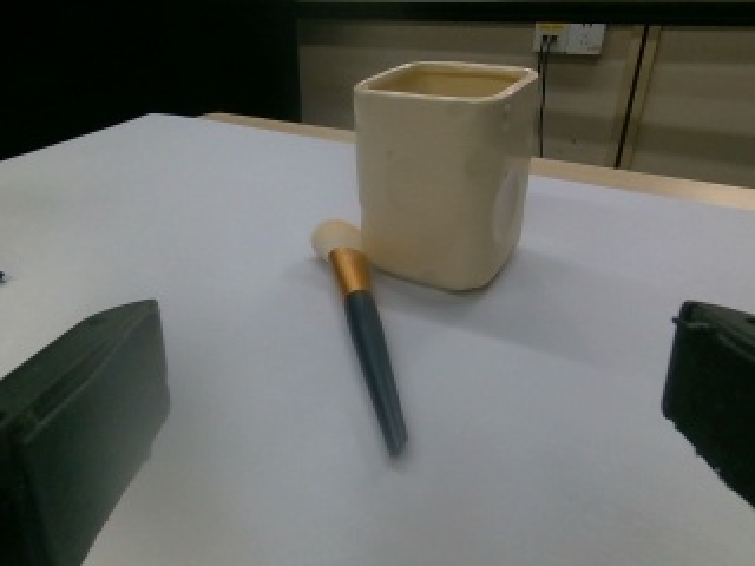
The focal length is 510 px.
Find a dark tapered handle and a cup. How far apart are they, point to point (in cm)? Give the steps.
Dark tapered handle: pixel (359, 300), depth ≈ 26.5 cm
Cup: pixel (442, 112), depth ≈ 23.6 cm
Gap in the image plane ≈ 9.6 cm
Depth gap = 26.5 - 23.6 = 2.9 cm
Total distance = sqrt(gap in the image plane^2 + depth gap^2) = sqrt(9.6^2 + 2.9^2) = 10.0 cm
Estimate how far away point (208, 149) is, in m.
0.538
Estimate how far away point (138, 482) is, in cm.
19.6
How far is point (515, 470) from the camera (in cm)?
19.1
